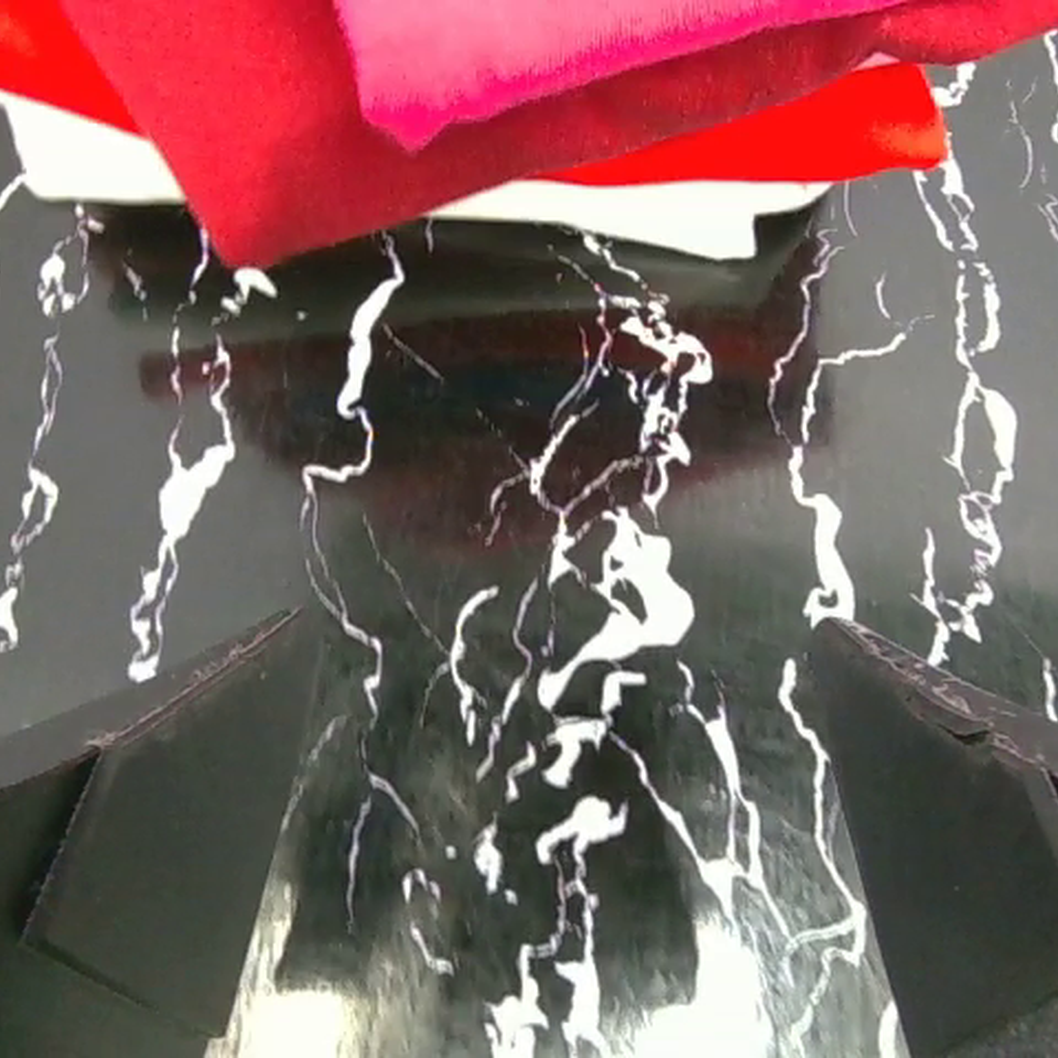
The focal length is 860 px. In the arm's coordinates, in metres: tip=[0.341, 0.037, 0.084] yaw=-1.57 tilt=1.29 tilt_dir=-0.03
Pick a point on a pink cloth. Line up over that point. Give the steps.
Pink cloth: at (437, 65)
Spot straight below the gripper: (535, 732)
Gap right in the picture ≈ -0.027 m
Gap up in the picture ≈ 0.085 m
Picture right, in the arm's axes = (cos(yaw), sin(yaw)) = (cos(-1.57), sin(-1.57)) = (0.001, -1.000)
Picture up, in the arm's axes = (-sin(yaw), cos(yaw)) = (1.000, 0.001)
Move = gap right × picture right + gap up × picture up = -0.027 × (0.001, -1.000) + 0.085 × (1.000, 0.001) = (0.085, 0.027) m
New position = tip + move = (0.341, 0.037) + (0.085, 0.027) = (0.426, 0.064) m
Length of the move = √(0.085² + 0.027²) = 0.089 m
Lined up before moving (within 0.02 m)? 0.089 ≥ 0.02, so no
